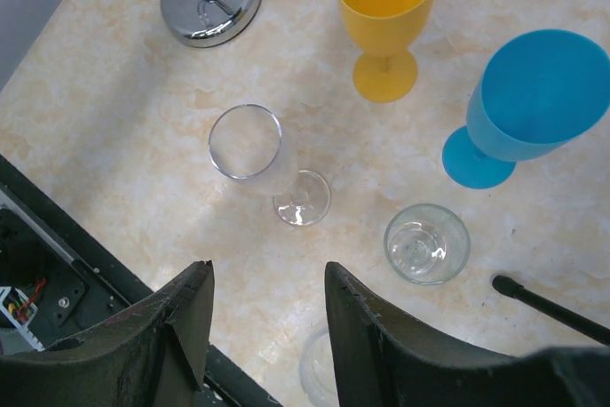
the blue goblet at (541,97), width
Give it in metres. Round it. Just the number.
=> 0.08
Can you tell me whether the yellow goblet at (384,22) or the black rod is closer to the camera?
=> yellow goblet
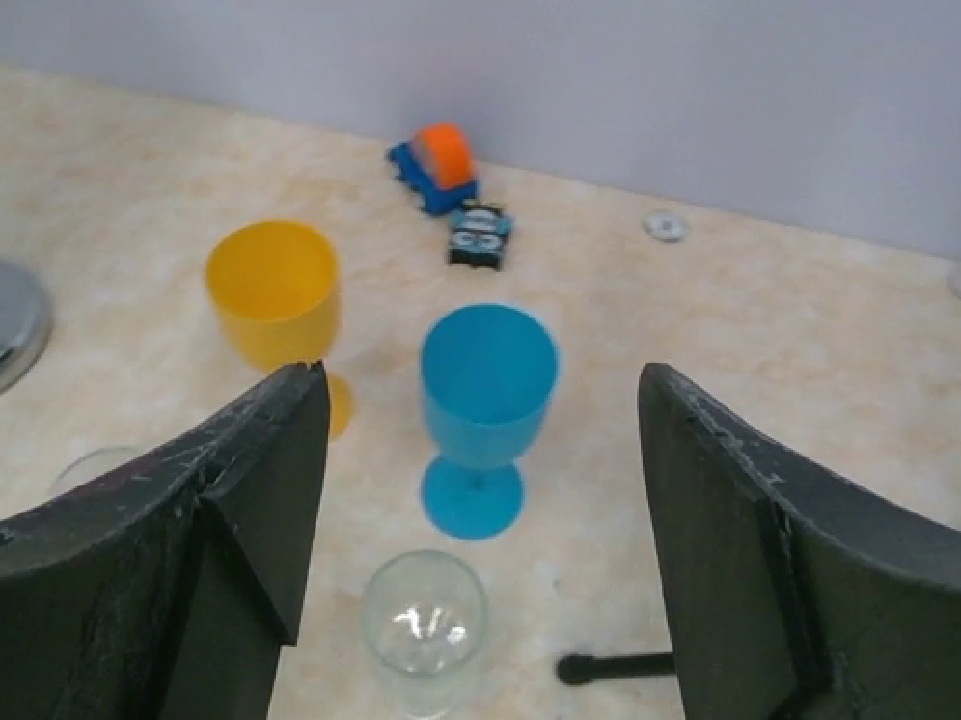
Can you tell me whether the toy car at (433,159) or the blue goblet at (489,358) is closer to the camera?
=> blue goblet
